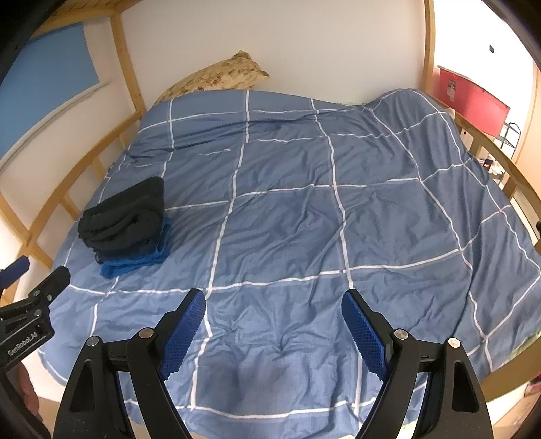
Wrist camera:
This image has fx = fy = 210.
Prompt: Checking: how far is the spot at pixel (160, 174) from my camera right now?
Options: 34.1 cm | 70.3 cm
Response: 70.3 cm

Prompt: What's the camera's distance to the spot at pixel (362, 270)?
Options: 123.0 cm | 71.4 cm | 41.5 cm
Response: 41.5 cm

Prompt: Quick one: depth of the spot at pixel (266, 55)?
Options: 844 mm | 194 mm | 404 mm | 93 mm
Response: 844 mm

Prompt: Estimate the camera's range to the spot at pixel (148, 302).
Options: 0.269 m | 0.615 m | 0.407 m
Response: 0.407 m

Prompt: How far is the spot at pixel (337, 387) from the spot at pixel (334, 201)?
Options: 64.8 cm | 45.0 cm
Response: 45.0 cm

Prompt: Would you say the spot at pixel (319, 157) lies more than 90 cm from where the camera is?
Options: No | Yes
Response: No

